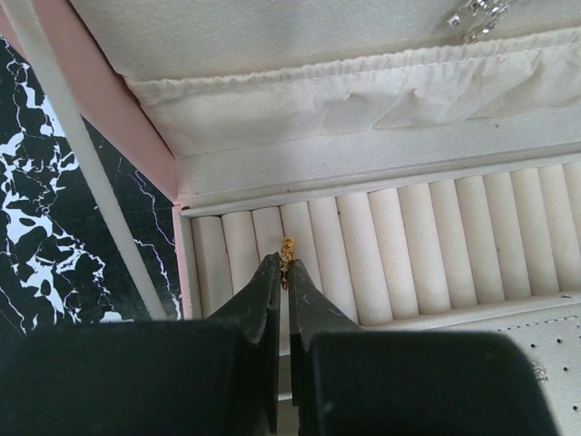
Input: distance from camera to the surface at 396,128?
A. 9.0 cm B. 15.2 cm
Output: B
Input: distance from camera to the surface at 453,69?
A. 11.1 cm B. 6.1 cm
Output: A
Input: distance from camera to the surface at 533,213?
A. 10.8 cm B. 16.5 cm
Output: B
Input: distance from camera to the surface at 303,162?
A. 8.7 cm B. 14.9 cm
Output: B
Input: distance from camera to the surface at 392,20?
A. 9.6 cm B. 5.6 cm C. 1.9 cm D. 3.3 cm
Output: A
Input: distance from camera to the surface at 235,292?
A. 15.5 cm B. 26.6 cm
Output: A
